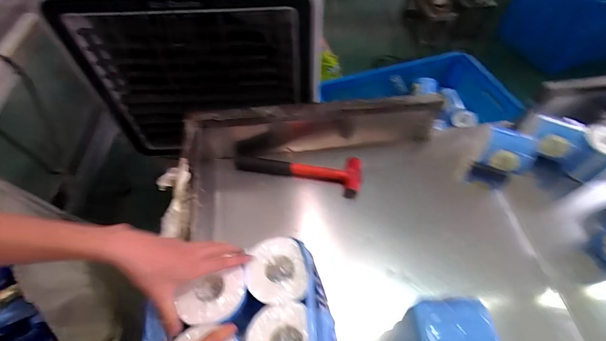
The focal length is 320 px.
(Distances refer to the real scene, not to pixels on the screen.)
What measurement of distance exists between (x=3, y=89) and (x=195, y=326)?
84.7 centimetres

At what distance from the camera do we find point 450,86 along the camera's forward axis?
153.5cm

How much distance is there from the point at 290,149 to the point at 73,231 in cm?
55.0

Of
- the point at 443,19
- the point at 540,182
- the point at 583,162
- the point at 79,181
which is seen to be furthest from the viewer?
the point at 443,19

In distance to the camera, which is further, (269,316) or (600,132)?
(600,132)

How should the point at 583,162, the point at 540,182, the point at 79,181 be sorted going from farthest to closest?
the point at 79,181 → the point at 540,182 → the point at 583,162

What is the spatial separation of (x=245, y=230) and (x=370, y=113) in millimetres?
425

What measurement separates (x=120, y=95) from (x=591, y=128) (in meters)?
1.23

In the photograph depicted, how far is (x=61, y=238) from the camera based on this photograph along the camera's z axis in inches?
14.30

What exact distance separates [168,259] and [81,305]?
11.37 inches

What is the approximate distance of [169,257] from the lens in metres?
0.41

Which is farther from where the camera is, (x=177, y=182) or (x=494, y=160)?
(x=494, y=160)

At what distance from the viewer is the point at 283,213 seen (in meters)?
0.80

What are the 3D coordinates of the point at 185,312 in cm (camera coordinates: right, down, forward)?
(-16.0, 19.3, 43.1)

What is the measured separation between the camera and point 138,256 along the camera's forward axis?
389 mm

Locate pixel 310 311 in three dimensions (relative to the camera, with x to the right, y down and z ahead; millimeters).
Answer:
(10, 194, 434)

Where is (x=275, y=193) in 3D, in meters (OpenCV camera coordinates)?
(-0.070, 0.058, 0.795)

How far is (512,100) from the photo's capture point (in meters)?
1.44

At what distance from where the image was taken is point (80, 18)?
71.8 cm

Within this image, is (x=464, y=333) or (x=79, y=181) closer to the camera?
(x=464, y=333)

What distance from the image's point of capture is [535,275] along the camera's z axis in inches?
32.01

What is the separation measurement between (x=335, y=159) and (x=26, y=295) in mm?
698

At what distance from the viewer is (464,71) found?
1479 mm
